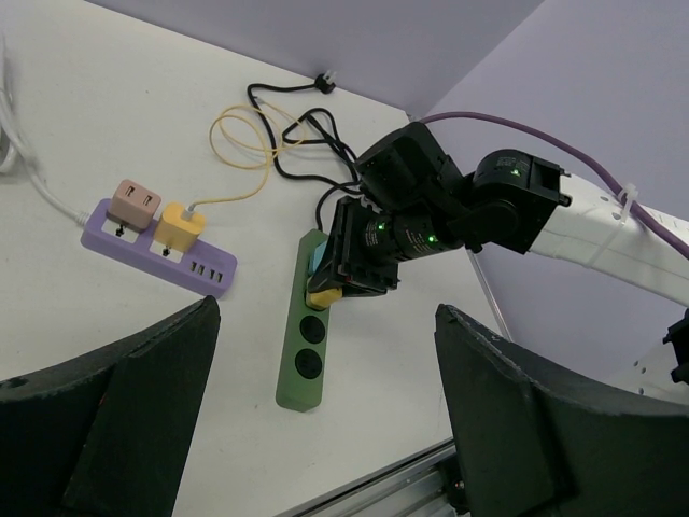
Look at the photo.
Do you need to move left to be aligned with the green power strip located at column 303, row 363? Yep
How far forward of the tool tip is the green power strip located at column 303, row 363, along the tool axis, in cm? Around 14.1cm
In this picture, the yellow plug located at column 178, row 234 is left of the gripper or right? Left
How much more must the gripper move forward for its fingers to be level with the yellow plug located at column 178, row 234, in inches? Around 8.6in
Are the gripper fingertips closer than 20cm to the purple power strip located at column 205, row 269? Nope
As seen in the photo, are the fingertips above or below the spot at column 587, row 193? Below
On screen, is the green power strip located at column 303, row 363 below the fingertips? Yep
